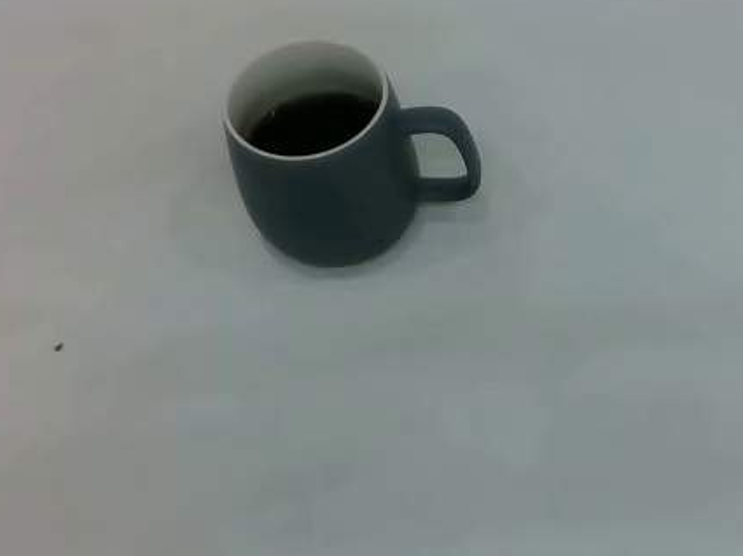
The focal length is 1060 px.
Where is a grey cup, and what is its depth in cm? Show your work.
Position in the image: (340, 205)
Endpoints: (278, 48), (400, 236)
Span in the image = sqrt((400 - 278)^2 + (236 - 48)^2) = 224 px
Real span ≈ 11.6 cm
Depth = focal length * real span / span in the image = 1060 * 11.6 / 224 = 54.9 cm
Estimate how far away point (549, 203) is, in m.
0.59
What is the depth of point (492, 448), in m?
0.52
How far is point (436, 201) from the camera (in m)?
0.59
